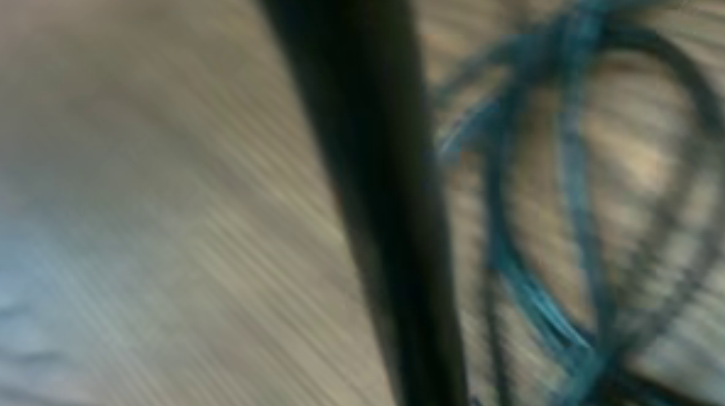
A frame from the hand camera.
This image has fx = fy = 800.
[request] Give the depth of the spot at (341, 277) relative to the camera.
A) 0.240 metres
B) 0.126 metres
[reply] A
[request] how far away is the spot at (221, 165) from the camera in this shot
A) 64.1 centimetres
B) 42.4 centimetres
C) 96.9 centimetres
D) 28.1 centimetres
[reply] D
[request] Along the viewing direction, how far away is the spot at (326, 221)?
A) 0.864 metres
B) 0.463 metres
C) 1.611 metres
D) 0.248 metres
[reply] D
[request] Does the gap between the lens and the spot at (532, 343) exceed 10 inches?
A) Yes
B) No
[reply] B
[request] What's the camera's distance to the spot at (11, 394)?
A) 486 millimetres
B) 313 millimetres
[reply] B
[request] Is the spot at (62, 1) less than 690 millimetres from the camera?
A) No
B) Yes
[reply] B
